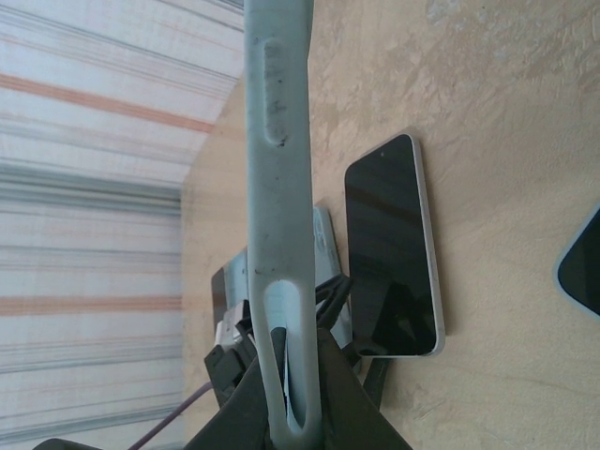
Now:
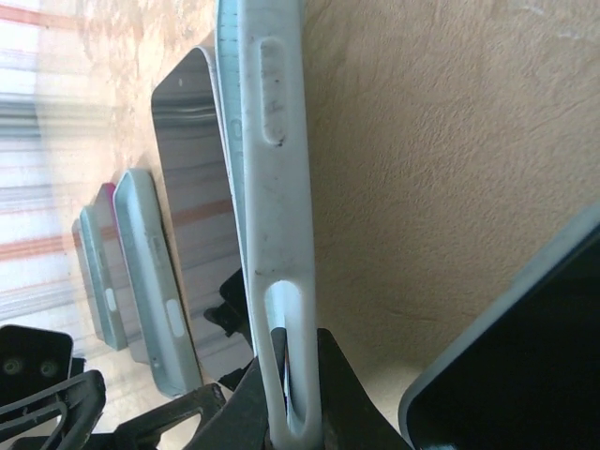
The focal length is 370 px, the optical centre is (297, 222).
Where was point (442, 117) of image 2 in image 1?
[563, 135]
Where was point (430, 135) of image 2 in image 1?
[557, 144]
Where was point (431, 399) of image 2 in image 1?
[572, 260]
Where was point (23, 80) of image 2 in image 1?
[181, 171]
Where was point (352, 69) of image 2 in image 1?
[509, 123]
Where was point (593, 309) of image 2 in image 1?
out of view
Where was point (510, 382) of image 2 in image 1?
out of view
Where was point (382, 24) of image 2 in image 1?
[526, 102]
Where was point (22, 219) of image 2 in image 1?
[152, 279]
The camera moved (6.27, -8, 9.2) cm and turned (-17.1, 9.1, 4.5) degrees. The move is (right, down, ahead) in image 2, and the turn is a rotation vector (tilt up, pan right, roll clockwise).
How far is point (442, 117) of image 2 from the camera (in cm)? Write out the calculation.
In image 1: (563, 135)
Lens distortion: small
With the camera's turn undone = (563, 135) rotated by (17.1, -9.1, -4.5) degrees = (497, 1)
Disparity in y = 1 - 117 = -116 px
Pixels from centre = 1 - 222 = -221 px
Depth = (focal length * move down - pixels from centre * move ahead) / disparity = (370 * (-8) - (-221) * 9.2) / (-116) = (-2960 - (-2033.2)) / (-116) = -926.8 / (-116) = 8.0 cm
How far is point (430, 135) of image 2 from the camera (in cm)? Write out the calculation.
In image 1: (557, 144)
Lens distortion: small
With the camera's turn undone = (557, 144) rotated by (17.1, -9.1, -4.5) degrees = (490, 12)
Disparity in y = 12 - 135 = -123 px
Pixels from centre = 12 - 222 = -210 px
Depth = (focal length * move down - pixels from centre * move ahead) / disparity = (370 * (-8) - (-210) * 9.2) / (-123) = (-2960 - (-1932)) / (-123) = -1028 / (-123) = 8.4 cm
